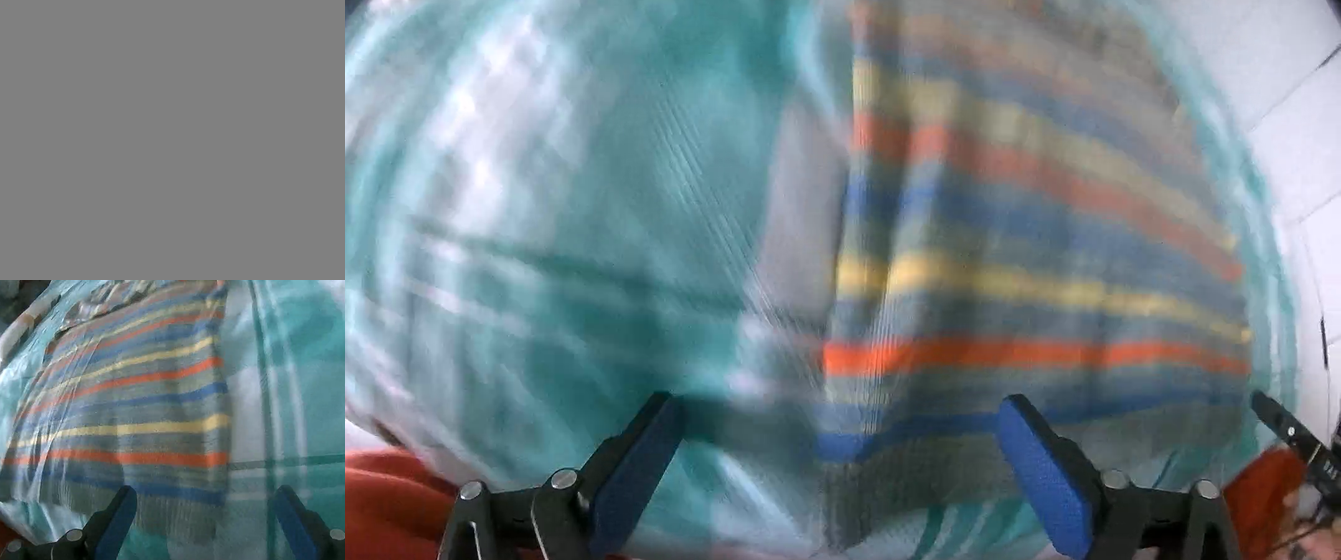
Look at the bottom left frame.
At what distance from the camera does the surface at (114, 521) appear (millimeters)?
approx. 82 mm
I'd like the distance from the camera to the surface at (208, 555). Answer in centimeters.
approx. 13.6 cm
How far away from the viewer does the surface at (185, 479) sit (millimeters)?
approx. 161 mm
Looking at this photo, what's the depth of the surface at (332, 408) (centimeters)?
approx. 13.4 cm
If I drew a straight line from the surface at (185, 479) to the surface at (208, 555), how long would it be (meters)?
approx. 0.059 m
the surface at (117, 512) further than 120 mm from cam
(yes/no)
no
